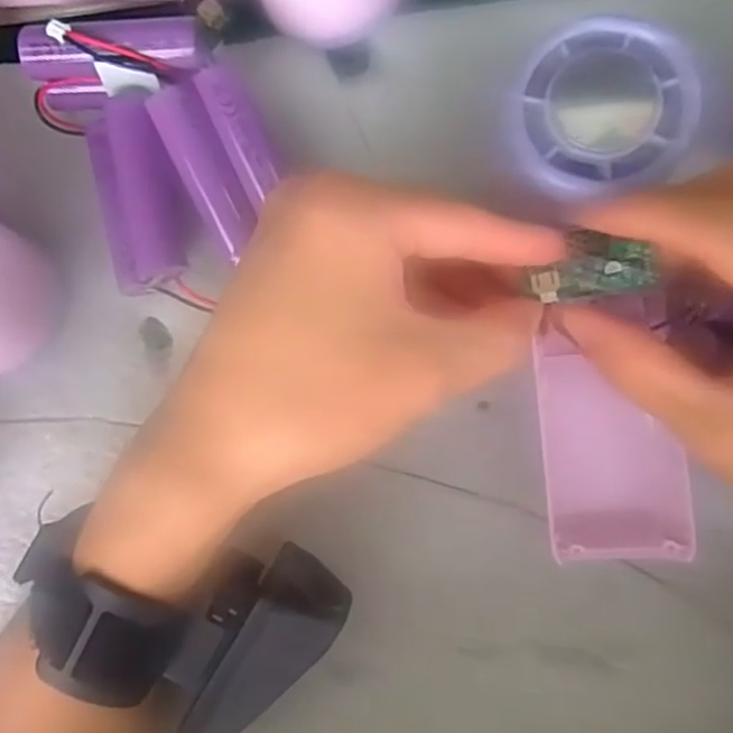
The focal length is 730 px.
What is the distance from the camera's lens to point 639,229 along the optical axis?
20.4cm

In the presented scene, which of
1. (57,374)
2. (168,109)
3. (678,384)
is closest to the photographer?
(678,384)

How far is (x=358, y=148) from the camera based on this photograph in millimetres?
270

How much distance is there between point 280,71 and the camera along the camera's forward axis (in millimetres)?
278

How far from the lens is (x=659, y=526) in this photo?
24.9cm

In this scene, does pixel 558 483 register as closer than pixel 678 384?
No

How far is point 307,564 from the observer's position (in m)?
0.237

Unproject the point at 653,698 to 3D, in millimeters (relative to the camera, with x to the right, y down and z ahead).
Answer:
(97, 113, 259)

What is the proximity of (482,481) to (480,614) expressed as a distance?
4.6 centimetres

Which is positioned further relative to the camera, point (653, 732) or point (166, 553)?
point (653, 732)

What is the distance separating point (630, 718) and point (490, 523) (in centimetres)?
7.9

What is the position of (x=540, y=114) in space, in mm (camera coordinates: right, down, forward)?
(52, -76, 223)

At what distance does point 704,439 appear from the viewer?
213mm

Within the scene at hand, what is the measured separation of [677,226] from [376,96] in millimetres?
129

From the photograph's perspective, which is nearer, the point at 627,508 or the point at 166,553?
the point at 166,553

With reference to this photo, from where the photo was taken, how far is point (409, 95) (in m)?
0.278

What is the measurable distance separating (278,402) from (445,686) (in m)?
0.138

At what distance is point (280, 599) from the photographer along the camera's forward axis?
8.48 inches

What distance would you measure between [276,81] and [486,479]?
0.553 feet

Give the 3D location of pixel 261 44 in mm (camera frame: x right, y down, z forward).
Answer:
(-42, -128, 284)

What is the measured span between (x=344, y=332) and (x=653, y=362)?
91mm

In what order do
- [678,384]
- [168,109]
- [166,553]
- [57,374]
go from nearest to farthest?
[166,553], [678,384], [168,109], [57,374]

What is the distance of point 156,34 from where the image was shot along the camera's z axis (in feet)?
0.809
